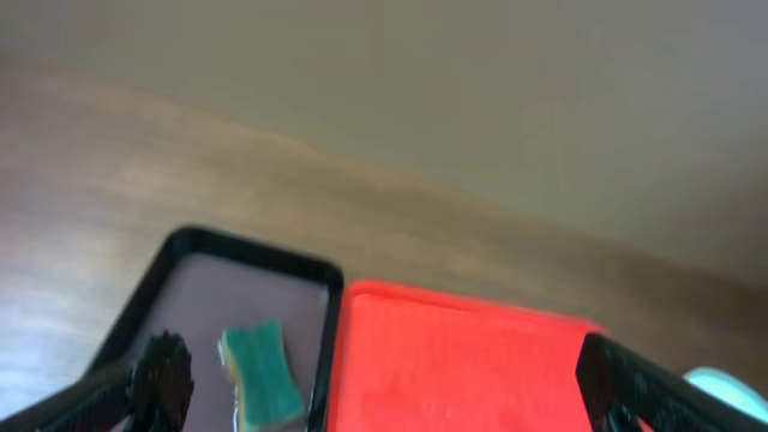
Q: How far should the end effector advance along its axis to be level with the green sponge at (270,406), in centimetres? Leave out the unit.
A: 14.7
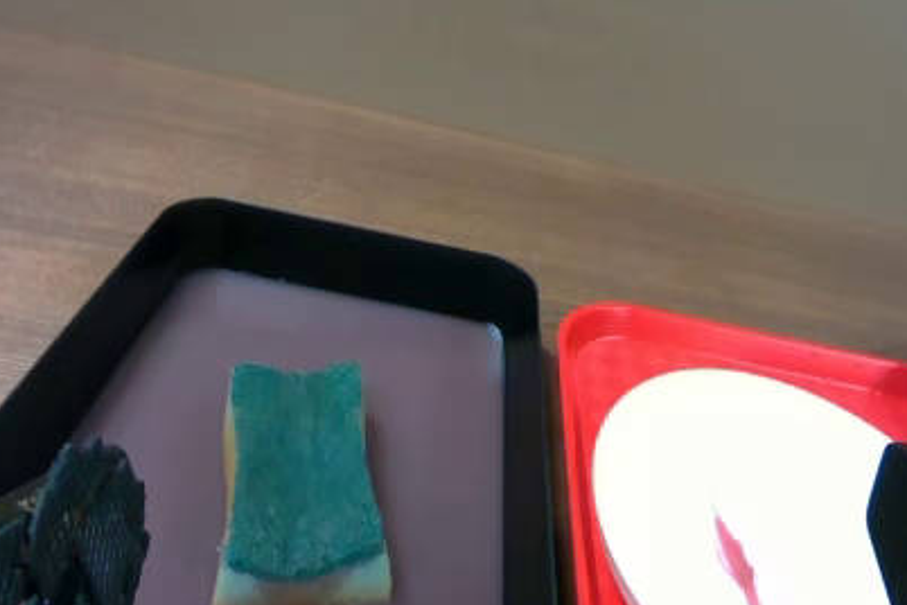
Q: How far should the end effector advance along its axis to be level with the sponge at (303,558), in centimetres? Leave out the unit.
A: 8.5
